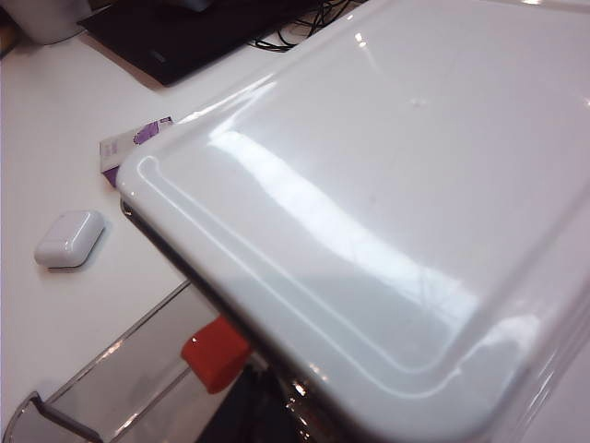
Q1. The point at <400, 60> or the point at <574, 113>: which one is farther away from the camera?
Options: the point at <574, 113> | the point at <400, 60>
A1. the point at <400, 60>

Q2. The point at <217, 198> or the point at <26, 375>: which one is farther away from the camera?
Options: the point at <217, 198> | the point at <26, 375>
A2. the point at <26, 375>

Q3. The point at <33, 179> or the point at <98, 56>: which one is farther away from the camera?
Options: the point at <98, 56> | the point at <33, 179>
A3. the point at <98, 56>

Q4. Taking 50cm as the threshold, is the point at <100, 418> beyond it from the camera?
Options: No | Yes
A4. No

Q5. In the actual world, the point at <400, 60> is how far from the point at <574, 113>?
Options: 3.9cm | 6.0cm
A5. 6.0cm

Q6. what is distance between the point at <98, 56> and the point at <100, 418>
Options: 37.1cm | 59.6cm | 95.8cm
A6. 59.6cm

